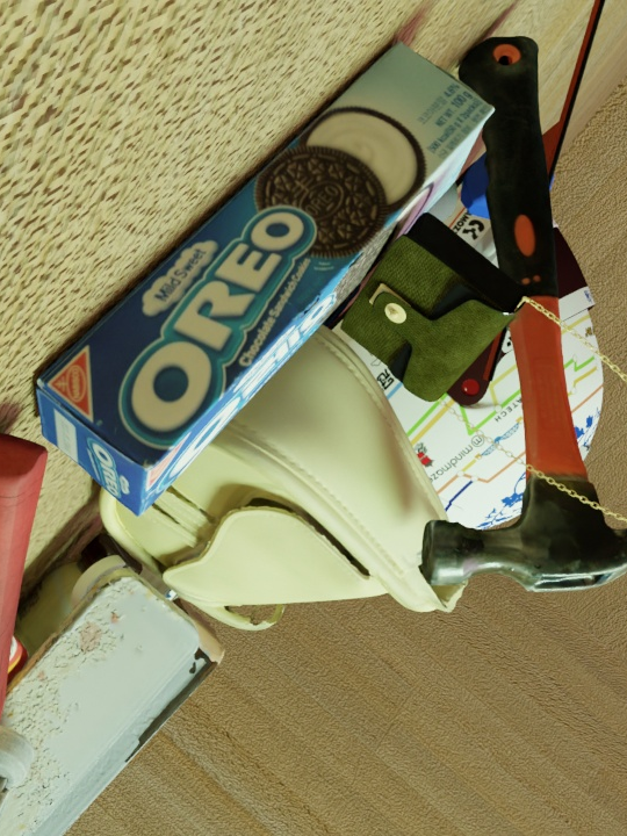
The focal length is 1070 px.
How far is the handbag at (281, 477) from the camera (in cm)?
58.8
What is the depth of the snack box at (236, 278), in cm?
43.7
